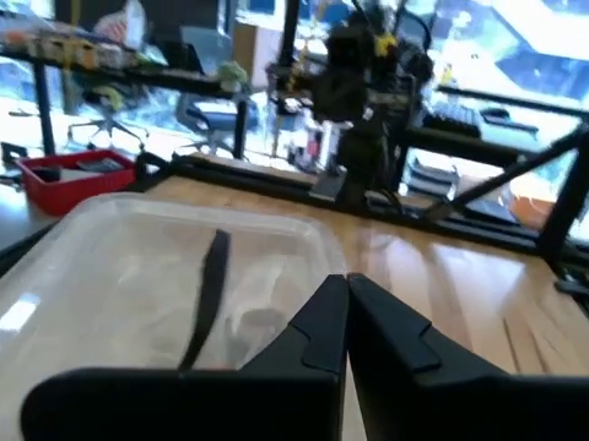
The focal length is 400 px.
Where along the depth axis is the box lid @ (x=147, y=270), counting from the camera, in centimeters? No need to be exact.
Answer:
Looks like 32 cm.
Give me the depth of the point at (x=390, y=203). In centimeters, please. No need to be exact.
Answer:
74 cm.
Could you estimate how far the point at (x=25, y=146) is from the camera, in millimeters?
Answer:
I'd estimate 3076 mm.
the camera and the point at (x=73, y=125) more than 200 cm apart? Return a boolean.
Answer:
true
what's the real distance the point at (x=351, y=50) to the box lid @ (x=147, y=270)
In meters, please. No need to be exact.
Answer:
0.37 m or so.
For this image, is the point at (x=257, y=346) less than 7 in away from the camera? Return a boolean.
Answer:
false
